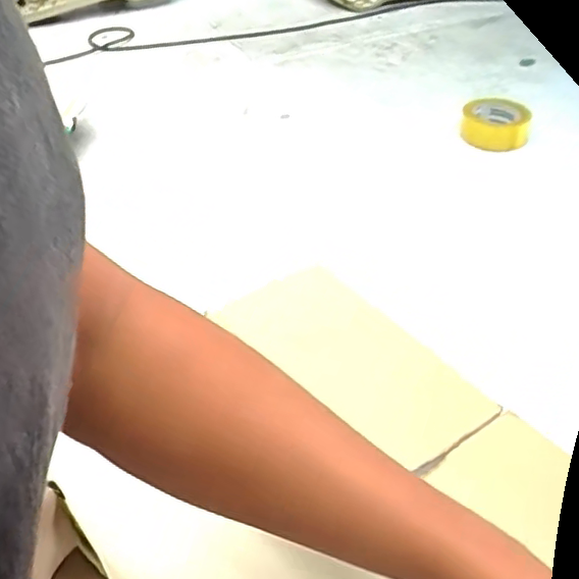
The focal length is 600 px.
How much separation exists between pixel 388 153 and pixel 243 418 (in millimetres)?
964

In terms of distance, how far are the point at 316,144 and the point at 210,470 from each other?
0.995 meters

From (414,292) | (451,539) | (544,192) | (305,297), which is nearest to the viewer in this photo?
(451,539)

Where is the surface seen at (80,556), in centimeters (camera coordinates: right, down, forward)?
(-16.1, 20.5, 45.8)

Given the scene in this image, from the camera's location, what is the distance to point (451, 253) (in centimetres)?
120.0

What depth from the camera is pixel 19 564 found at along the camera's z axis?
5.43 inches

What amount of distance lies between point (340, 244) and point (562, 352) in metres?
0.509

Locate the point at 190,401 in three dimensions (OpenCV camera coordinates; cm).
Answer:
(-4.5, 5.0, 26.8)

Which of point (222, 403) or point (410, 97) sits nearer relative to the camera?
point (222, 403)

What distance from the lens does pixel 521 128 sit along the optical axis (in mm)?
943

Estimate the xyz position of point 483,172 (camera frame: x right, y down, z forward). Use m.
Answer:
(0.334, -0.201, 1.028)

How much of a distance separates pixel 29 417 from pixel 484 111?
3.316 ft

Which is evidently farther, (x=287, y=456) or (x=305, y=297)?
(x=305, y=297)

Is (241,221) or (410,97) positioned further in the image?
(241,221)

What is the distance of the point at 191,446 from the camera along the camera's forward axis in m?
0.272

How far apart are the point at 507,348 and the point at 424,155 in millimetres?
463

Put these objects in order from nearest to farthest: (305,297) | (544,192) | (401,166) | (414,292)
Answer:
(305,297) < (544,192) < (401,166) < (414,292)

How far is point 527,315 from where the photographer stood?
1.217m

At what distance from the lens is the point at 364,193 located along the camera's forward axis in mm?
1218

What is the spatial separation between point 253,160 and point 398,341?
67.8 cm

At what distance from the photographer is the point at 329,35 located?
1570 mm

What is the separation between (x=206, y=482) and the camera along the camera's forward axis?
0.287 metres

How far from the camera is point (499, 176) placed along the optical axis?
3.363 ft
